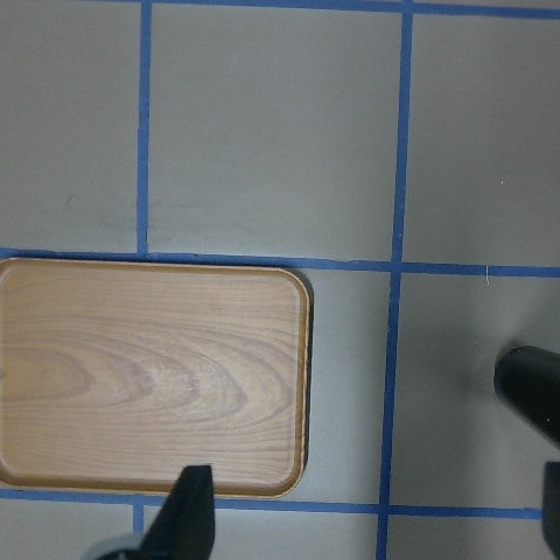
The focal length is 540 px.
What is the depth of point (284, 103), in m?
0.506
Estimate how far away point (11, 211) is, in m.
0.512
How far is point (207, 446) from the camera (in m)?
0.526
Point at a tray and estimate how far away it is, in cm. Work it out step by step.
Location: (131, 372)
Endpoints: (140, 491), (148, 263)
Apparent span = √((148 - 140)² + (491 - 263)²) = 228 px
Actual span ≈ 22.4 cm
Distance from the camera = focal length · actual span / apparent span = 540 · 22.4 / 228 = 53.1 cm
